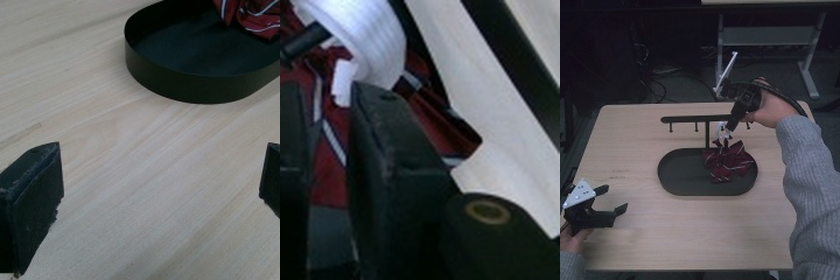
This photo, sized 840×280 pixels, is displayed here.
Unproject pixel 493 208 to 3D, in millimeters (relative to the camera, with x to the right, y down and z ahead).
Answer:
(9, 9, 76)

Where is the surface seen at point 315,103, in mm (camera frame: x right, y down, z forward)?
(-55, -19, 278)

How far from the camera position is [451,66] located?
0.980 ft

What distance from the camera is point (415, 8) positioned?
291 mm

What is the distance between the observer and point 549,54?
30.9 cm

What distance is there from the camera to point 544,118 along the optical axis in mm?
127

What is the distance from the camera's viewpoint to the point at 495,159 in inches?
12.19

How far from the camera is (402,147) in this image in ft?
0.27

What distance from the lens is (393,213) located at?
0.08 metres

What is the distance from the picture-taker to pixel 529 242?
7.0 centimetres

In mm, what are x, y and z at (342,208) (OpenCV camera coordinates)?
(-42, 37, 290)

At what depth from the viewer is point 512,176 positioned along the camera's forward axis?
313 millimetres
